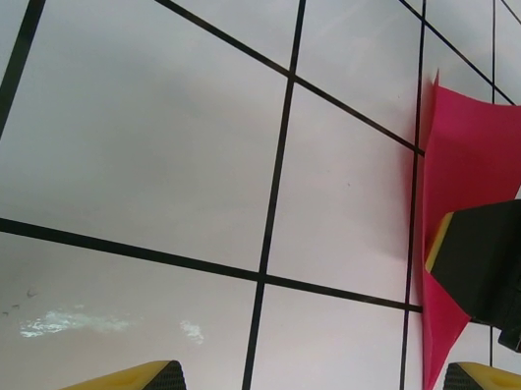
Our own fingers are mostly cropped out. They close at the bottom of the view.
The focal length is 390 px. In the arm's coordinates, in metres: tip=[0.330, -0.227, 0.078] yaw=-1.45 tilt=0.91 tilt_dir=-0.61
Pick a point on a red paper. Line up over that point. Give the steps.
Red paper: at (462, 176)
Spot straight below the gripper: (194, 351)
Offset right in the picture ≈ 0.168 m
Offset up in the picture ≈ 0.099 m
Picture right, in the arm's axes = (cos(yaw), sin(yaw)) = (cos(-1.45), sin(-1.45)) = (0.121, -0.993)
Picture up, in the arm's axes = (-sin(yaw), cos(yaw)) = (0.993, 0.121)
Move = offset right × picture right + offset up × picture up = 0.168 × (0.121, -0.993) + 0.099 × (0.993, 0.121) = (0.119, -0.155) m
New position = tip + move = (0.330, -0.227) + (0.119, -0.155) = (0.449, -0.382) m
Length of the move = √(0.119² + (-0.155)²) = 0.195 m
Lined up already (within 0.02 m)? 0.195 ≥ 0.02, so no
